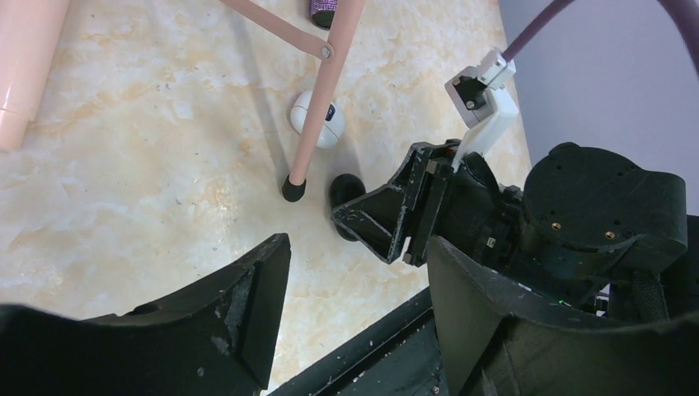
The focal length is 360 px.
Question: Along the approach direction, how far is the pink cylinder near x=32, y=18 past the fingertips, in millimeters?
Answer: 124

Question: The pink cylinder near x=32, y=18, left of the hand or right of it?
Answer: left

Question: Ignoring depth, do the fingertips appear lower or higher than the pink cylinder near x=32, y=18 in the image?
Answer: lower

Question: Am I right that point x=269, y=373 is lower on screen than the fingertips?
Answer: yes

